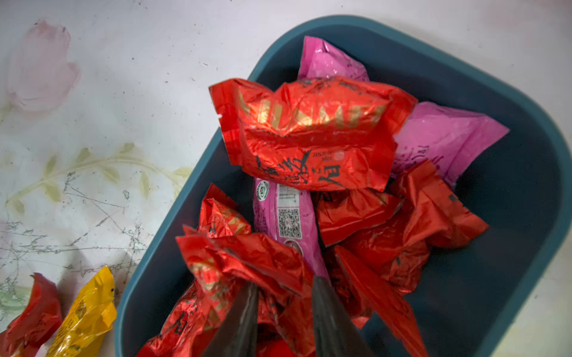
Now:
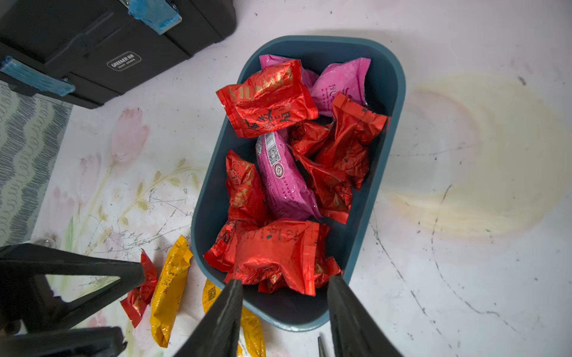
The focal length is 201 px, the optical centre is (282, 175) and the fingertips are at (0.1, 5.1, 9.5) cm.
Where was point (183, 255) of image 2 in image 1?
[101, 312]
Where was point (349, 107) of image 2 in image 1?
[433, 188]
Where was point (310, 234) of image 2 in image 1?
out of view
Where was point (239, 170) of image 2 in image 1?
[222, 233]
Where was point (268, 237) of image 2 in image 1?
out of view
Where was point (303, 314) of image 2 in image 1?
out of view
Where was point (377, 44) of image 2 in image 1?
[535, 108]
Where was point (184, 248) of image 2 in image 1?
[106, 297]
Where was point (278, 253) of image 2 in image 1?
out of view
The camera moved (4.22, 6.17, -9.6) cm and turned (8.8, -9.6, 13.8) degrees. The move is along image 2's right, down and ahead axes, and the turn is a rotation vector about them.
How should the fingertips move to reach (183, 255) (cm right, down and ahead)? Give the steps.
Match in image 1: (101, 312)
Lens distortion: small
Without the rotation = (101, 312) rotated by (-8.8, 9.6, -13.8) degrees = (175, 380)
Parallax in y = 380 - 255 = 125 px
Pixels from centre = 380 - 175 = 205 px
Depth = (focal length · move down - pixels from centre · move ahead) / parallax = (201 · 6.17 - 205 · (-9.6)) / 125 = (1240.17 - (-1968)) / 125 = 3208.17 / 125 = 25.7 cm
Right of the camera ≈ -12.8 cm
Down from the camera ≈ 9.6 cm
From the fingertips = (right, down, depth) - fingertips = (-12.8, 9.6, 25.7) - (0.1, 5.1, 9.5) = (-12.9, 4.5, 16.2) cm
If I closed now, would that point be between the fingertips? no
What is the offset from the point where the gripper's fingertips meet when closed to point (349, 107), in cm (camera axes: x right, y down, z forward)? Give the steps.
Match in image 1: (433, 188)
Lens distortion: small
Without the rotation = (433, 188) rotated by (-8.8, 9.6, -13.8) degrees = (498, 176)
Parallax in x = 498 - 349 = 149 px
Pixels from centre = 498 - 282 = 216 px
Depth = (focal length · move right - pixels from centre · move ahead) / parallax = (201 · 4.22 - 216 · (-9.6)) / 149 = (848.22 - (-2073.6)) / 149 = 2921.82 / 149 = 19.6 cm
Right of the camera ≈ 6.5 cm
Down from the camera ≈ -6.2 cm
From the fingertips = (right, down, depth) - fingertips = (6.5, -6.2, 19.6) - (0.1, 5.1, 9.5) = (6.4, -11.3, 10.1) cm
If I closed now, would that point be between the fingertips? no
